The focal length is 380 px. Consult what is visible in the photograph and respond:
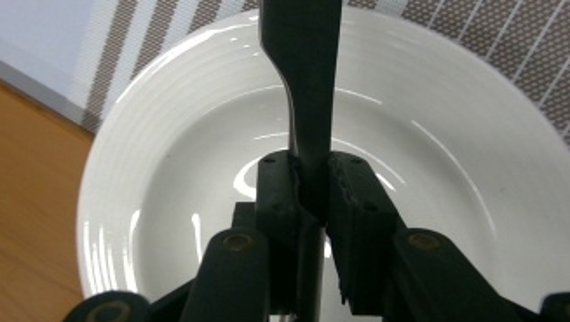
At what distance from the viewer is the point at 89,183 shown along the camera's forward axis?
173 millimetres

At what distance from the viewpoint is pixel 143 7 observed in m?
0.19

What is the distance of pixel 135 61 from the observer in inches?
7.79

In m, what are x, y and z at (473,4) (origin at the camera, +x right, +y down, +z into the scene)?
(0.072, -0.060, 0.145)

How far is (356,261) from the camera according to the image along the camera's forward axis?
0.07 m

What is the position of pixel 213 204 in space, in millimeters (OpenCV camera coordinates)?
(-35, 21, 186)

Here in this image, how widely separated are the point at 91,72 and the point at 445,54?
0.18 meters

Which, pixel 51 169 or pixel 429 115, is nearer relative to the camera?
pixel 429 115

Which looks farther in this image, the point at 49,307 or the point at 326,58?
the point at 49,307

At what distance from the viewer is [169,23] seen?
0.19 meters

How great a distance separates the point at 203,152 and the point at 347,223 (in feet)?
0.36

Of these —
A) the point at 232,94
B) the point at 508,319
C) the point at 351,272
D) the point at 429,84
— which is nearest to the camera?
the point at 508,319

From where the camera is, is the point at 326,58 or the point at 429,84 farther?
the point at 429,84

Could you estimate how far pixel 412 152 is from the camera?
13.8cm

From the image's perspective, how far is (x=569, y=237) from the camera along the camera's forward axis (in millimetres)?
118

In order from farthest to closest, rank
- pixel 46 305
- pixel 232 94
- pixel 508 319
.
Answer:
pixel 46 305
pixel 232 94
pixel 508 319

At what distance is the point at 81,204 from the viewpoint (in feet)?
0.58

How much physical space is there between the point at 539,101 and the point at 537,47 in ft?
0.07

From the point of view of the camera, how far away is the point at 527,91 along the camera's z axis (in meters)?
0.14

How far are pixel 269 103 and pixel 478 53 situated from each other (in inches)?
3.29

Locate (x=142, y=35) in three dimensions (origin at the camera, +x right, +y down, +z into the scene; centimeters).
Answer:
(-7.4, -6.5, 19.4)

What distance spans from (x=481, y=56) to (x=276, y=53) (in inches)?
4.14

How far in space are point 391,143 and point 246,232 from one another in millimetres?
87
